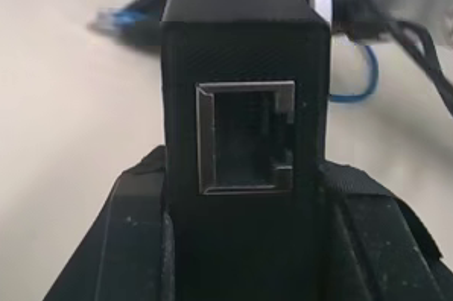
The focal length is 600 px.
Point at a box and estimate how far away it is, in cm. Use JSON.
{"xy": [242, 210], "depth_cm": 7.5}
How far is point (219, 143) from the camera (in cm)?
7.4
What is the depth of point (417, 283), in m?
0.064
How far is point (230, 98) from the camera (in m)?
0.074
